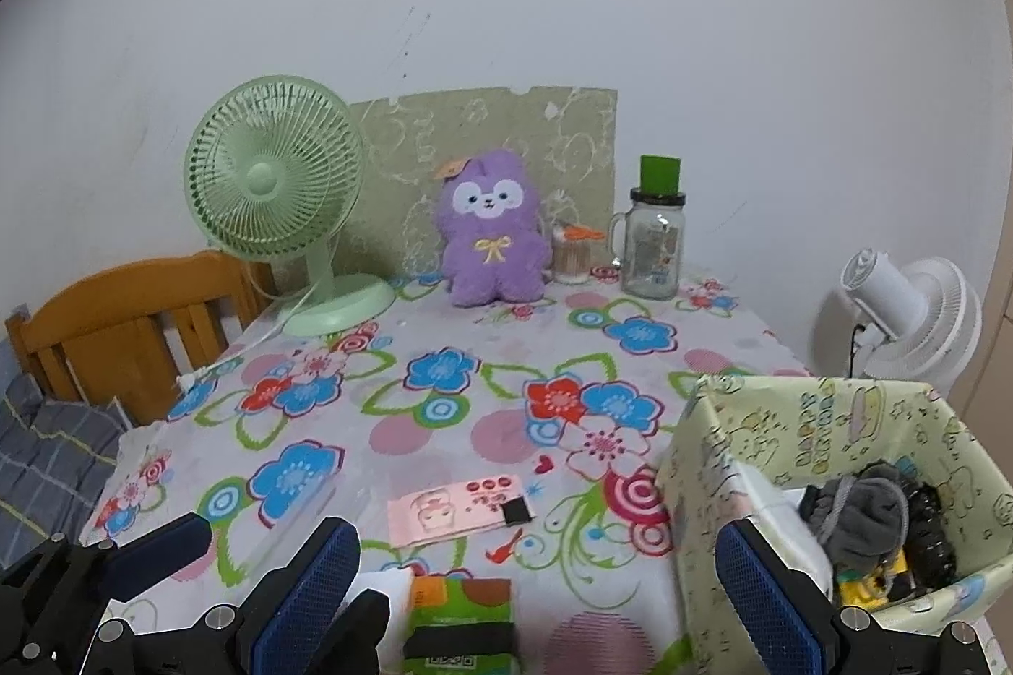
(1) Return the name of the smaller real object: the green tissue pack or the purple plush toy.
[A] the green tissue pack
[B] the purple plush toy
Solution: [A]
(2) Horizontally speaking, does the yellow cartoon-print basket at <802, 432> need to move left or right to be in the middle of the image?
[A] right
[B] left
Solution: [B]
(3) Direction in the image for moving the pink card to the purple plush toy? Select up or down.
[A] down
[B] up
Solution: [B]
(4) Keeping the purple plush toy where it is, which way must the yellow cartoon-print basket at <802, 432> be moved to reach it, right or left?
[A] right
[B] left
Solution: [B]
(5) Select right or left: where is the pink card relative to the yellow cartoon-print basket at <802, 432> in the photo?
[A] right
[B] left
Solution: [B]
